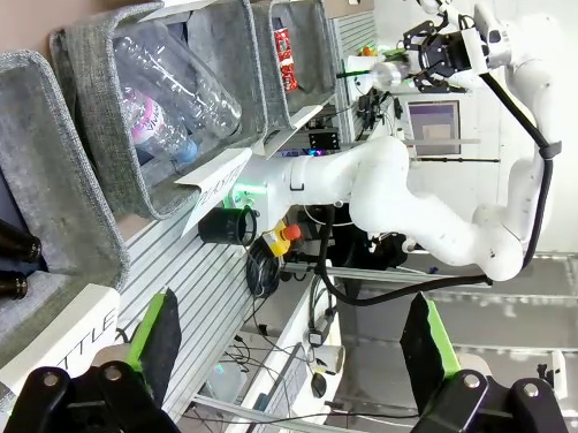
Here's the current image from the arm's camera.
I want to know how far the point at (31, 59) is from the camera.
a. 10.3 inches b. 6.7 inches c. 24.3 inches d. 15.8 inches
-> a.
How far away does the point at (508, 266) sit from the point where this was shot?
a. 18.8 inches b. 7.2 inches c. 30.5 inches d. 11.6 inches
-> c.
Range to the point at (122, 332)?
a. 14.2 inches b. 26.1 inches
-> b.
What is the distance between the camera and the point at (268, 299)?
a. 25.1 inches b. 6.8 inches c. 48.3 inches d. 13.1 inches
-> c.
Between the point at (80, 229) and the point at (320, 337), which is nearer the lens?
a. the point at (80, 229) b. the point at (320, 337)
-> a.
